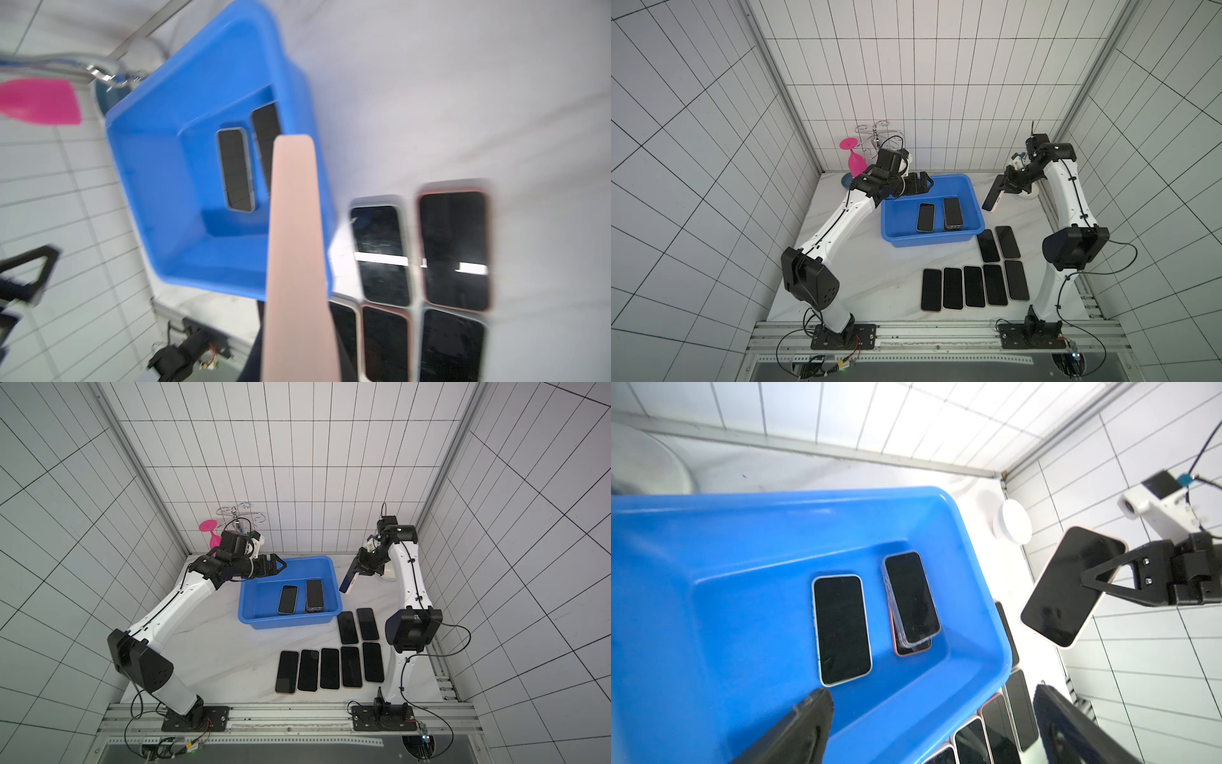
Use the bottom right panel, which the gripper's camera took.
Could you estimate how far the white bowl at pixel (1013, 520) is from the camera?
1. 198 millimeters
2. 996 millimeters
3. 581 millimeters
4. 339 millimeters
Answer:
3. 581 millimeters
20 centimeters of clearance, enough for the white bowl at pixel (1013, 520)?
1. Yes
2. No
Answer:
1. Yes
